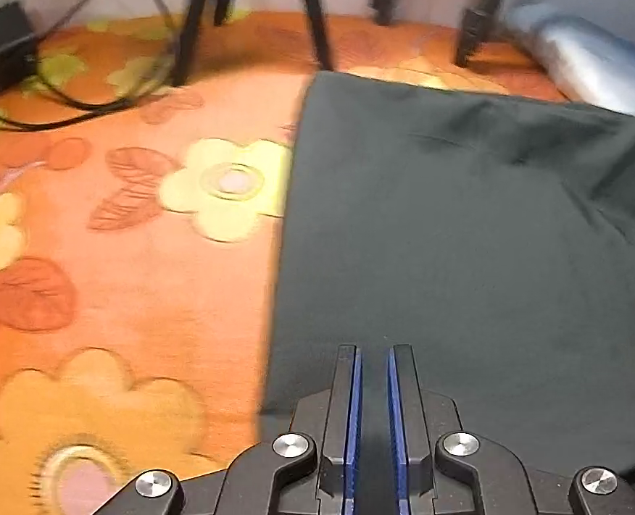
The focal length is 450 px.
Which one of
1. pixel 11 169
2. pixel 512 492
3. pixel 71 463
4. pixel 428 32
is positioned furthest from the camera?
pixel 428 32

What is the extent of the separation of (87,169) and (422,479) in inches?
8.95

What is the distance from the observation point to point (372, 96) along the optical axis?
25.3cm

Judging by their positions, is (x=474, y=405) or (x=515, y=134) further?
(x=515, y=134)

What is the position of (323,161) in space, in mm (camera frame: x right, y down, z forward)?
(3, -49, 224)

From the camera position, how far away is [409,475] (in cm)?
7.5

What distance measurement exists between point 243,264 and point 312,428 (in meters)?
0.11

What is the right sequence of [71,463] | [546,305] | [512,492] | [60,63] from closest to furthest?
[512,492] → [71,463] → [546,305] → [60,63]

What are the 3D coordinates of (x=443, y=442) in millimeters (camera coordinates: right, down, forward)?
(23, 36, 78)

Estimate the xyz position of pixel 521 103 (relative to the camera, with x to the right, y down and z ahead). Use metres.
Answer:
(0.123, -0.095, 0.239)

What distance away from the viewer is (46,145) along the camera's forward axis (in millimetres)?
233

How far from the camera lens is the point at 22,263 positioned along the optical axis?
18.2 cm

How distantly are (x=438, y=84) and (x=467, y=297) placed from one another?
197mm

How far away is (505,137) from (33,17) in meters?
0.43

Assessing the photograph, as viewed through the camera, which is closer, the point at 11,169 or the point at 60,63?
the point at 11,169

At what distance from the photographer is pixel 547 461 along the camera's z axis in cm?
13.0

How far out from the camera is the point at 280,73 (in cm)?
29.2

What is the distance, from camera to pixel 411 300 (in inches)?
7.04

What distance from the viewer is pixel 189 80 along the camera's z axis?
281mm

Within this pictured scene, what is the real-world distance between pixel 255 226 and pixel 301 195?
26 millimetres

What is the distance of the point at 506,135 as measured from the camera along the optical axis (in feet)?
0.80

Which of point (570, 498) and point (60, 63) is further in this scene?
point (60, 63)

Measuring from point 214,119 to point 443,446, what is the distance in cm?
23.0
